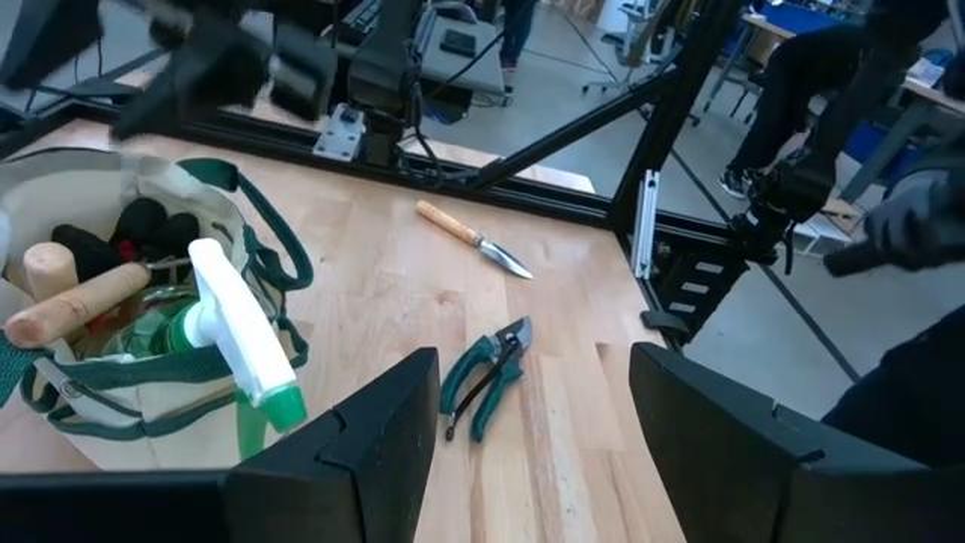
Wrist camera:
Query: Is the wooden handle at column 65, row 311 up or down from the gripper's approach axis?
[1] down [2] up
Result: 1
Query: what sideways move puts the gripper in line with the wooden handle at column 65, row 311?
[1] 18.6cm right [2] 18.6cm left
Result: 2
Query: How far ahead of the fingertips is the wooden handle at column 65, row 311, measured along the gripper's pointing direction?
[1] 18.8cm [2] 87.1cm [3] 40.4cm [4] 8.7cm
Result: 4
